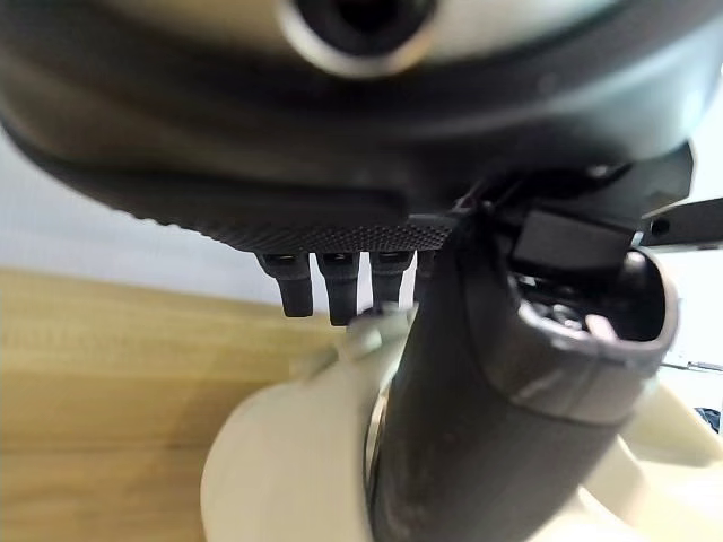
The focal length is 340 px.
* **farther of the spot at pixel column 403, row 211 and the spot at pixel column 166, row 472:** The spot at pixel column 166, row 472.
* **farther of the spot at pixel column 356, row 340 and the spot at pixel column 597, row 454:** The spot at pixel column 356, row 340.
* **farther of the spot at pixel column 31, row 442 and the spot at pixel column 444, row 410:** The spot at pixel column 31, row 442.
* **the spot at pixel column 664, row 416 depth (from camera):** 17.7 cm.
* **Euclidean the spot at pixel column 403, row 211–the spot at pixel column 31, row 442:** 19.5 cm.
